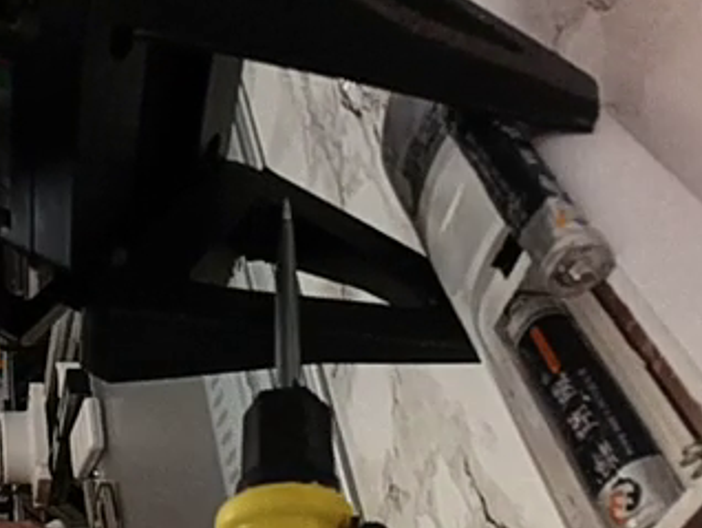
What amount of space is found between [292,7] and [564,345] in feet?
0.200

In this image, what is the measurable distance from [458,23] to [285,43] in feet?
0.113

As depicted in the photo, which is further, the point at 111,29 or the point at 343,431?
the point at 343,431

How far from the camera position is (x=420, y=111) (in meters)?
0.145

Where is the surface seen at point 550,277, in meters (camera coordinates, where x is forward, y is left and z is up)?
(0.108, -0.029, -0.002)

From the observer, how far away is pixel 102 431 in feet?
2.304

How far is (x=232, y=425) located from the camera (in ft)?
1.213

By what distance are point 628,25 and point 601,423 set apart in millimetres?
96

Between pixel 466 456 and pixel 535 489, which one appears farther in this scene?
pixel 466 456

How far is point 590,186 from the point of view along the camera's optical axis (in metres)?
0.109

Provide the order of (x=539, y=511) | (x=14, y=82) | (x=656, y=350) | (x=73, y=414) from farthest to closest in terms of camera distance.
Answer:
1. (x=73, y=414)
2. (x=539, y=511)
3. (x=14, y=82)
4. (x=656, y=350)

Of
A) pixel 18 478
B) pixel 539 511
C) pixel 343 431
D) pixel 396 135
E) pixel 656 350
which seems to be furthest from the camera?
pixel 18 478

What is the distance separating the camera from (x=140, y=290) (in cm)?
13.7

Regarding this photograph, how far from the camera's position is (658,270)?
9.3cm

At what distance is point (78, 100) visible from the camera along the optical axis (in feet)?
0.360

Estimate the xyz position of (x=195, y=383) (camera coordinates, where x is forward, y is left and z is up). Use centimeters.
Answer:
(42.9, 8.8, -6.9)

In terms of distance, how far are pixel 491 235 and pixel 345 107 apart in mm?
155

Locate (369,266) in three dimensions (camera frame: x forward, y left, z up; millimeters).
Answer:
(157, -4, 0)

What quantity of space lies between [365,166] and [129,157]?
13.2cm

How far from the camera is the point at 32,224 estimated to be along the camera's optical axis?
4.94 inches

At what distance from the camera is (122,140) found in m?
0.127

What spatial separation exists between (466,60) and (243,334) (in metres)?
0.062

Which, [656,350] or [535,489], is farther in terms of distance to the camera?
[535,489]
